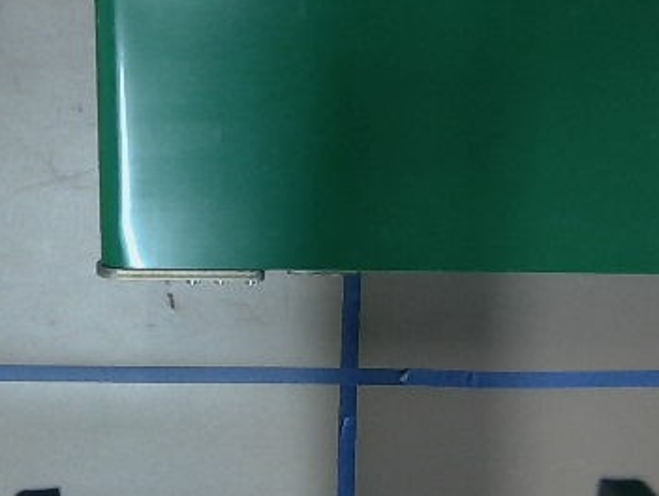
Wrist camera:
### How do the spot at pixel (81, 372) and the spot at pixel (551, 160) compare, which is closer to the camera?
spot at pixel (551, 160)

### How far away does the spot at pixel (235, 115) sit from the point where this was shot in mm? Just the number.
397

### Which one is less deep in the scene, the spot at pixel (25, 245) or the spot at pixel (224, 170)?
spot at pixel (224, 170)

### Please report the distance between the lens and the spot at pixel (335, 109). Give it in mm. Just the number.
401

